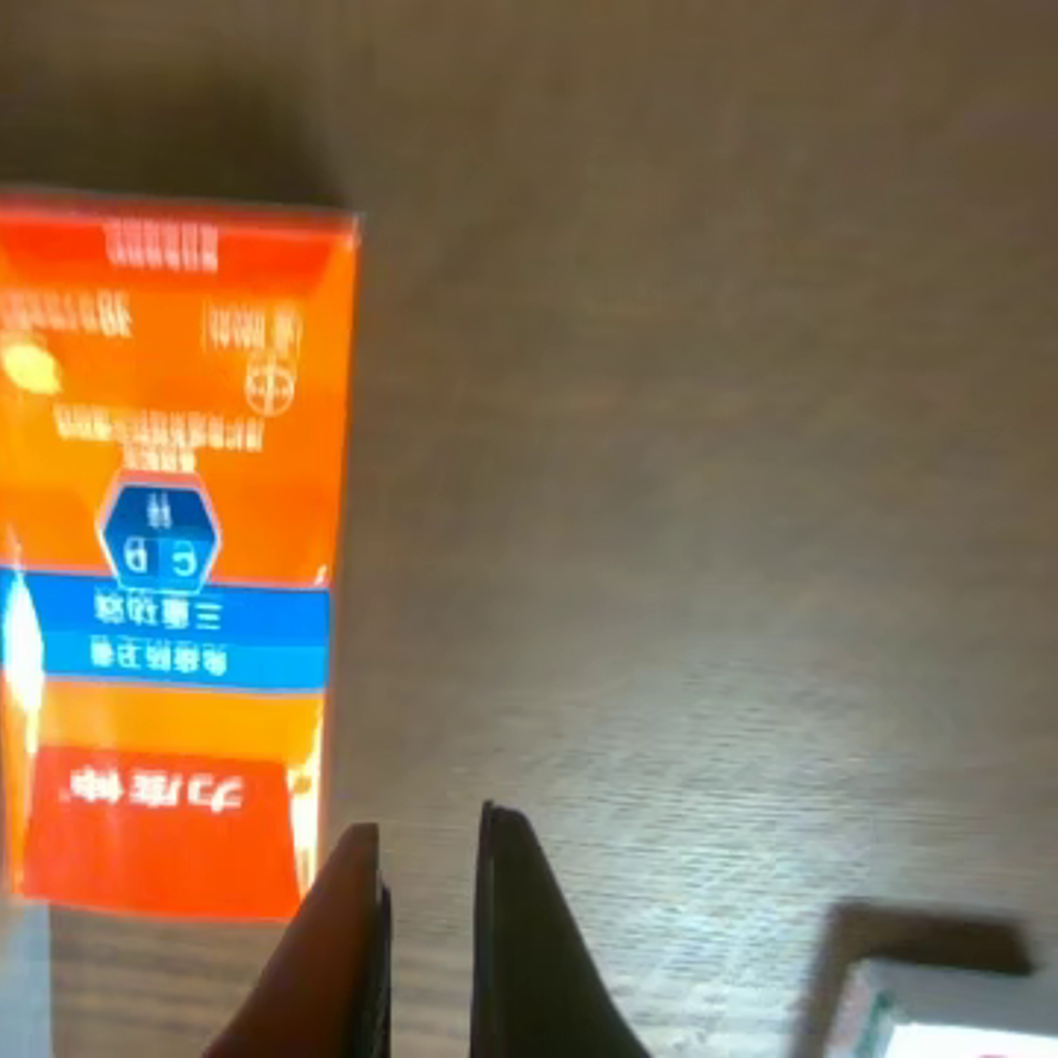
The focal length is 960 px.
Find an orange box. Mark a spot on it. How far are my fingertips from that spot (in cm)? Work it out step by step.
Where the fingertips would meet: at (388, 876), depth ≈ 9.5 cm
Orange box: at (160, 307), depth ≈ 17.0 cm
Ahead = object depth − fingertip depth = 17.0 − 9.5 = 7.5 cm
Right of the fingertips ≈ -4.1 cm
Down from the fingertips ≈ -7.4 cm
Straight-line distance = √(ahead² + right² + down²) = √(7.5² + (-4.1)² + (-7.4)²) = 11.3 cm
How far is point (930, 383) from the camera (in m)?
0.210
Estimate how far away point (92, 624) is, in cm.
18.7
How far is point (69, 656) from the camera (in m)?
0.189
